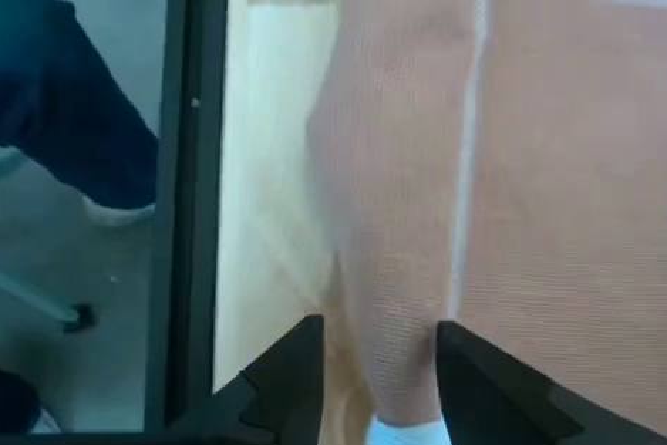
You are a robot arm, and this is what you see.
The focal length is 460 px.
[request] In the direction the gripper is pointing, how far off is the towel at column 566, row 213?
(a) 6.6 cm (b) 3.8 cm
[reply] (b)
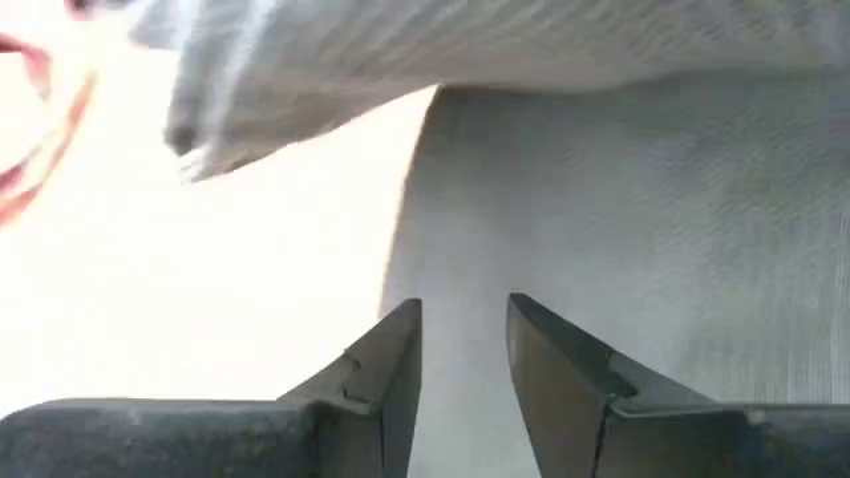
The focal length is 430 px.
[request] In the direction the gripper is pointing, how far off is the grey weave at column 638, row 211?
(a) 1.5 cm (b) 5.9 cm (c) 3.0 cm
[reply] (b)
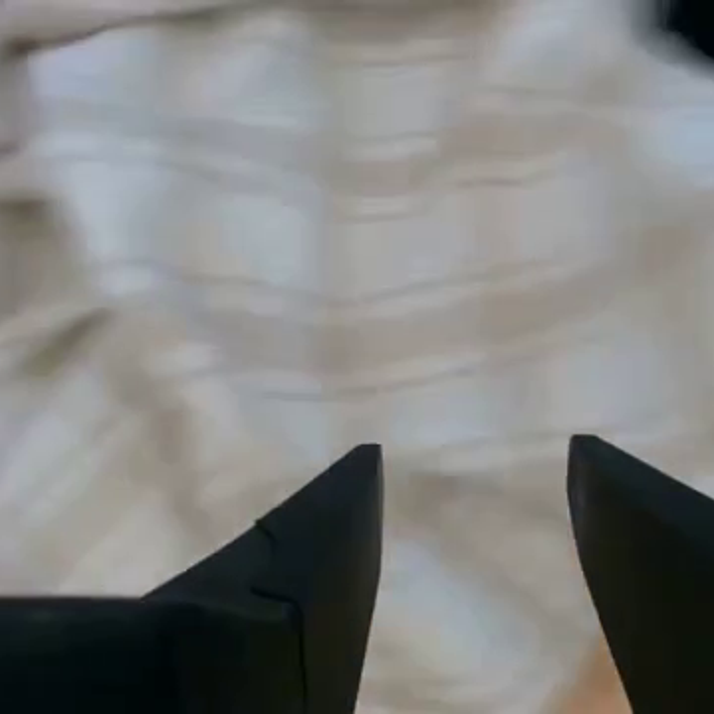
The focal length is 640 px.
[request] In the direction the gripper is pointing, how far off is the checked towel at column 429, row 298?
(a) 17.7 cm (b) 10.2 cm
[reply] (a)
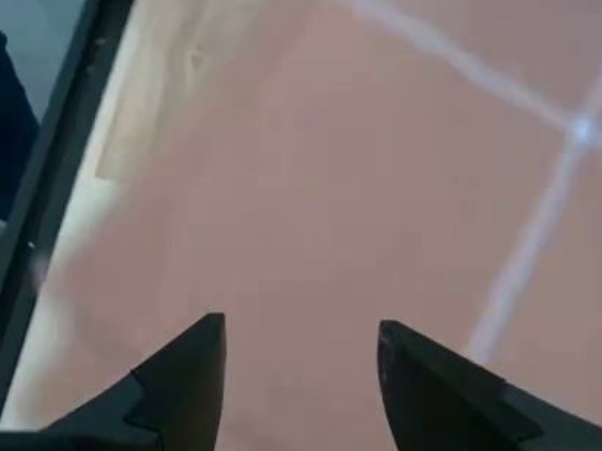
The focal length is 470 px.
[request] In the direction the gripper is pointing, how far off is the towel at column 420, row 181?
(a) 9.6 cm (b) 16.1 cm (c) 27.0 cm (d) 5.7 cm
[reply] (a)
